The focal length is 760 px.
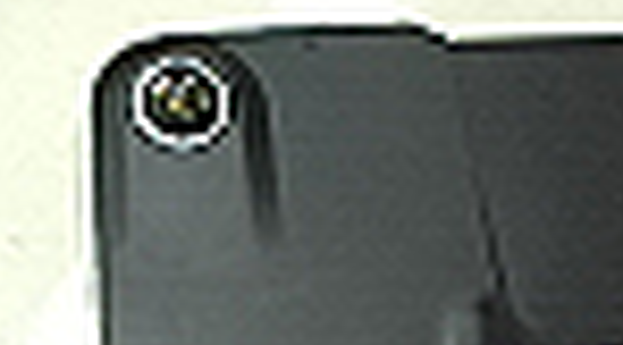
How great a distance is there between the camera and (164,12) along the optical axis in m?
0.791

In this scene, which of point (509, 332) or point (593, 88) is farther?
point (593, 88)

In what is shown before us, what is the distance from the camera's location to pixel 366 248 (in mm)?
434

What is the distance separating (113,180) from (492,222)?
22.4 cm

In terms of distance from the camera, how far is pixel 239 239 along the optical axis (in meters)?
0.434

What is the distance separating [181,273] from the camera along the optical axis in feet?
1.397

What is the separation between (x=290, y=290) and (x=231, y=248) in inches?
1.58

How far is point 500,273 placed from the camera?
444 mm

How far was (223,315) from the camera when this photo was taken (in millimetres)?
418

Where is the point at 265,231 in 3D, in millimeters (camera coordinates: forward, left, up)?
(437, 25, -33)

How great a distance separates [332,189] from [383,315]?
0.080 m

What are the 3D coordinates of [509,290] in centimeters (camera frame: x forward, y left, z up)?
(44.4, -11.9, -7.1)

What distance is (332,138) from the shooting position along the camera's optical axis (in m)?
0.458

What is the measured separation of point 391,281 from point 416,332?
3.2 centimetres

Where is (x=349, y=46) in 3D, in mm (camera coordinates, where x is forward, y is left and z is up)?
(483, -25, 78)

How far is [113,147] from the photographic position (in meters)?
0.448

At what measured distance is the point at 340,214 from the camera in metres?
0.441

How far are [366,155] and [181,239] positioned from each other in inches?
4.55

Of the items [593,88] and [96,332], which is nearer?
[96,332]

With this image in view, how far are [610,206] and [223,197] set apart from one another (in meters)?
0.254
